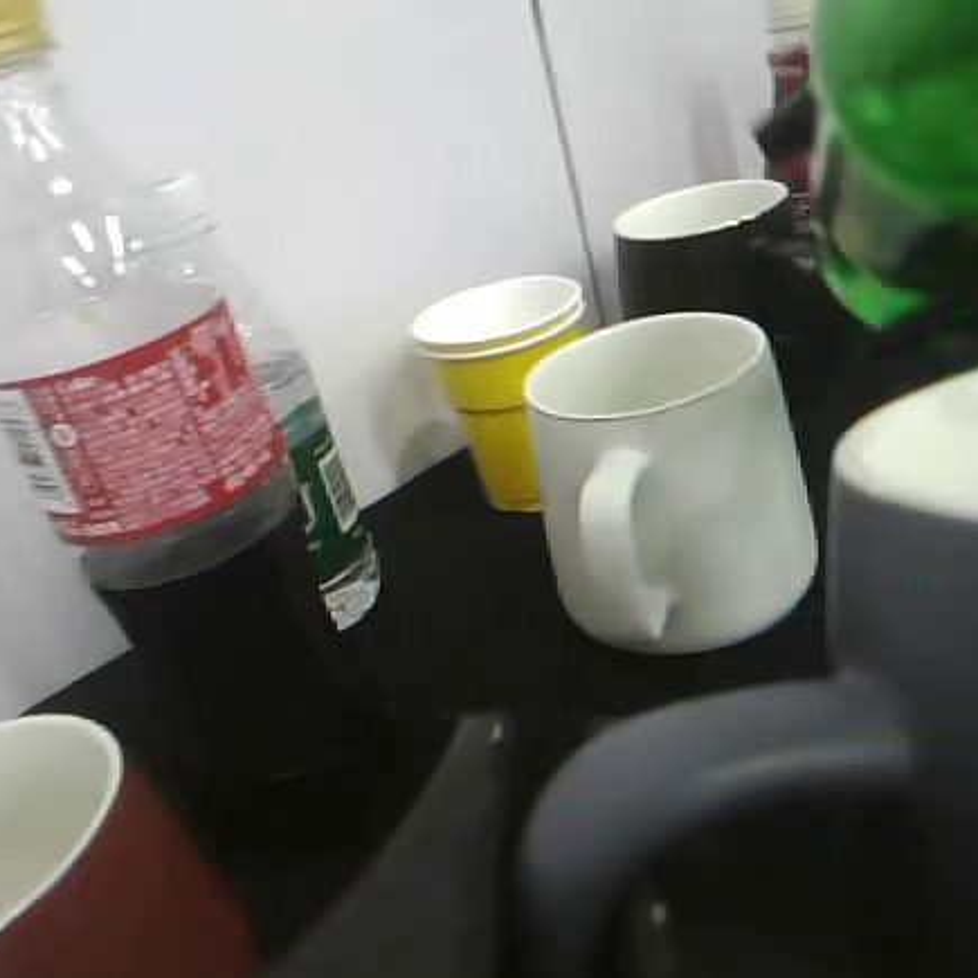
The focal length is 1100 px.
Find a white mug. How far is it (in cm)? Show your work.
Location: (668, 484)
Endpoints: (542, 514), (799, 457)
Span in the image = √((799 - 542)² + (514 - 457)²) = 263 px
Physical span ≈ 8.6 cm
Distance from the camera = focal length × physical span / span in the image = 1100 × 8.6 / 263 = 36.0 cm
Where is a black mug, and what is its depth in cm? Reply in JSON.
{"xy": [702, 237], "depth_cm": 50.2}
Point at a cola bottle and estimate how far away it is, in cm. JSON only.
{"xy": [171, 453], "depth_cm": 26.1}
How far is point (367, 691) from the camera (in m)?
0.326
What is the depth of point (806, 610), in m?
0.347
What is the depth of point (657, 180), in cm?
63.7
